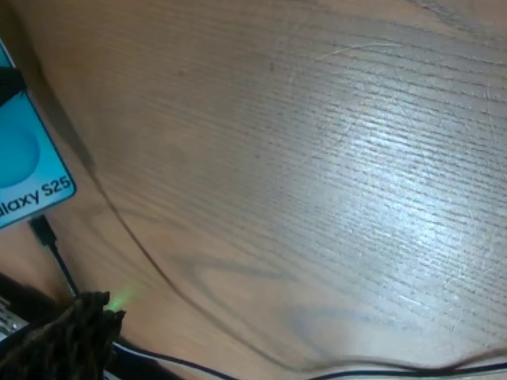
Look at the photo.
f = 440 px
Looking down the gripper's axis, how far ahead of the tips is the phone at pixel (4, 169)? 8.1 in
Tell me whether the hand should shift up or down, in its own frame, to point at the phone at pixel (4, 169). down
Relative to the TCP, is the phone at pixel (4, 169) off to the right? no
